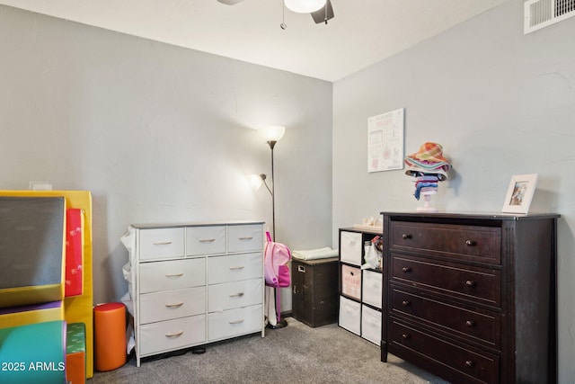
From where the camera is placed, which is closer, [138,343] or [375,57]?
[138,343]

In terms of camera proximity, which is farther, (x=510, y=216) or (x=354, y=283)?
(x=354, y=283)

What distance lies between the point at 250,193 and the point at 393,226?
1.39m

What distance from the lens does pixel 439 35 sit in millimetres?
2682

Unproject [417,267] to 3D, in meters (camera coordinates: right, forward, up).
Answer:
(0.82, 2.24, -0.48)

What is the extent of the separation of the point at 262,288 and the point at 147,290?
2.94 ft

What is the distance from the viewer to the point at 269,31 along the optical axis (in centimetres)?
265

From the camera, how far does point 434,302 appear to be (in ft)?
7.02

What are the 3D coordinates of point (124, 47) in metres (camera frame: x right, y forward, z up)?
(-1.26, 2.74, 1.12)

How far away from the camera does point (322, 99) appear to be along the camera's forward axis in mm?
3717

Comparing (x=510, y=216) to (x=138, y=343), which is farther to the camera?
(x=138, y=343)

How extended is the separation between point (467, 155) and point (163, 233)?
220 cm

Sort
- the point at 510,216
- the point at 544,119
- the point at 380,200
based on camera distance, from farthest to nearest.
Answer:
1. the point at 380,200
2. the point at 544,119
3. the point at 510,216

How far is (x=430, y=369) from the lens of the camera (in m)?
2.15

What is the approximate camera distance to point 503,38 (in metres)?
2.29

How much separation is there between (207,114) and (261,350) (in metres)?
1.98

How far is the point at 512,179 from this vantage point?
2.13 metres

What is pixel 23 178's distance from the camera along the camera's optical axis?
240cm

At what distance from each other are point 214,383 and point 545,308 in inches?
78.2

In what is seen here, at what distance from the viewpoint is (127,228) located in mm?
2723

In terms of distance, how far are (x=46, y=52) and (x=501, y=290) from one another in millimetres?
3232

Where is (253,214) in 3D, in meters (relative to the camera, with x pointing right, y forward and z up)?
(-0.32, 3.31, -0.21)

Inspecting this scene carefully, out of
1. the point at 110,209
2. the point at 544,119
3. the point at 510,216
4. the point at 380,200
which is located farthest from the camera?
the point at 380,200
